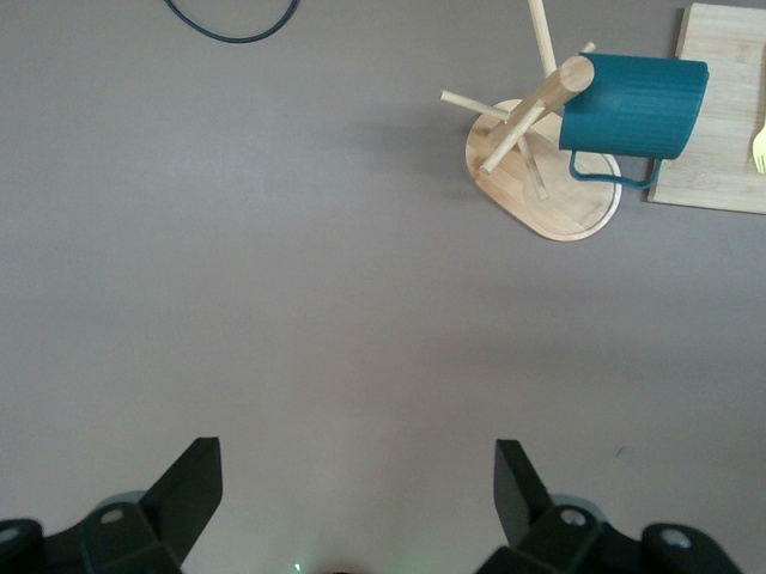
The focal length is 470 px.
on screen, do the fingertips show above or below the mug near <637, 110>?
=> below
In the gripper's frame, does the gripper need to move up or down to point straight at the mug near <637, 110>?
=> up
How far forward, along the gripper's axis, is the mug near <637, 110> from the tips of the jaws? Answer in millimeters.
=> 213
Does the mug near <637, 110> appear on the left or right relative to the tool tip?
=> right
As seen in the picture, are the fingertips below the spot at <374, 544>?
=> no
